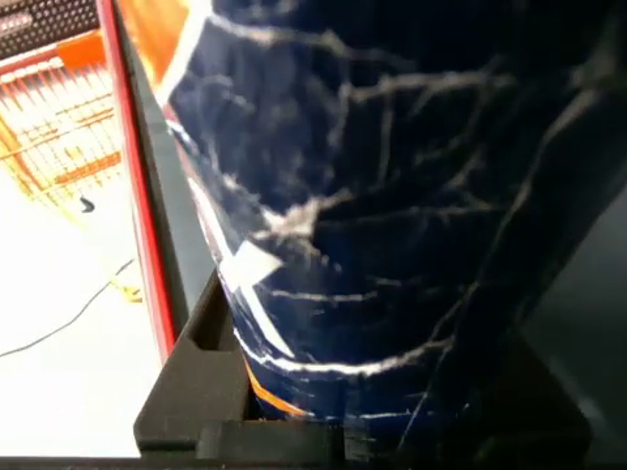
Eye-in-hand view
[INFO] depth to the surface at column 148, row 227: 22.2 centimeters.
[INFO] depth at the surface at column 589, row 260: 19.7 centimeters.
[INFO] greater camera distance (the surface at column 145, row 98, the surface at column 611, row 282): The surface at column 145, row 98.
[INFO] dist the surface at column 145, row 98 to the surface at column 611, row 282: 27.5 centimeters.
